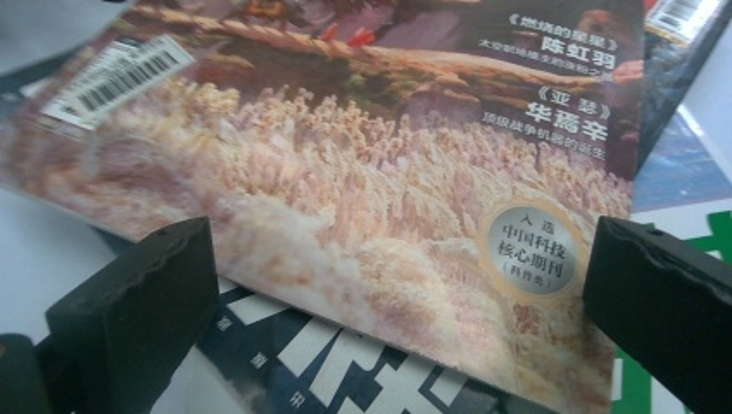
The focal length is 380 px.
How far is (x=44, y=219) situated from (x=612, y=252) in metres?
0.17

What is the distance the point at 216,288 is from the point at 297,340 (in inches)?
0.95

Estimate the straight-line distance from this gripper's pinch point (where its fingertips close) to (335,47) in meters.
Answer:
0.06

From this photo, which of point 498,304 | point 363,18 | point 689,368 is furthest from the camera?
point 363,18

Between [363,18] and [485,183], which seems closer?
[485,183]

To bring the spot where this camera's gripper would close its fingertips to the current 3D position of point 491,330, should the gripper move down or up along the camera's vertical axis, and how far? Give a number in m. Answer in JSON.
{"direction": "down", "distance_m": 0.025}

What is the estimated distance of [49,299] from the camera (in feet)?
0.39

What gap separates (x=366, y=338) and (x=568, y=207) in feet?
0.20

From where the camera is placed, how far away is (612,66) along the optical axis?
0.440 ft

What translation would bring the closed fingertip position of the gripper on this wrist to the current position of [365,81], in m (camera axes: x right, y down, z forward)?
(-0.009, -0.044, 0.002)

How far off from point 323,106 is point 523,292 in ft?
0.23

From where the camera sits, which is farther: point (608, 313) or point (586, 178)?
point (586, 178)

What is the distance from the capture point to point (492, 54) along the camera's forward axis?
0.12 metres

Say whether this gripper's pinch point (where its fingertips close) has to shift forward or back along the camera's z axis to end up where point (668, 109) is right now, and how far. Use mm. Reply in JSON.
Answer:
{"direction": "forward", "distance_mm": 21}

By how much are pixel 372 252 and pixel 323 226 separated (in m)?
0.01

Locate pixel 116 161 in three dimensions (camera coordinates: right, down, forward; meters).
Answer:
(-0.065, -0.012, 0.098)

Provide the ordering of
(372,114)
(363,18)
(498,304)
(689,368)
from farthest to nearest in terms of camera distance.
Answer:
(363,18) → (372,114) → (498,304) → (689,368)

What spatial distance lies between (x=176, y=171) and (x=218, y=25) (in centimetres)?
6.4

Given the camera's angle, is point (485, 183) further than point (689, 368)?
Yes

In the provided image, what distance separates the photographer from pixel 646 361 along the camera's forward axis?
0.07 metres

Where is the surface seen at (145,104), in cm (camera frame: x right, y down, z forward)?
(-6.2, -2.9, 10.6)

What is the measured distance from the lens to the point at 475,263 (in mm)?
88

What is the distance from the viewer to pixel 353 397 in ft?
0.29

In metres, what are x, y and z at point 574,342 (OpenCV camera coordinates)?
(0.046, 0.030, 0.082)

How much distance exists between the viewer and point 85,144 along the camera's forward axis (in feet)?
0.33

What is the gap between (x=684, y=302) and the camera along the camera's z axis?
0.06 meters

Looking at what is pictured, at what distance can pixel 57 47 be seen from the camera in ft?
0.56
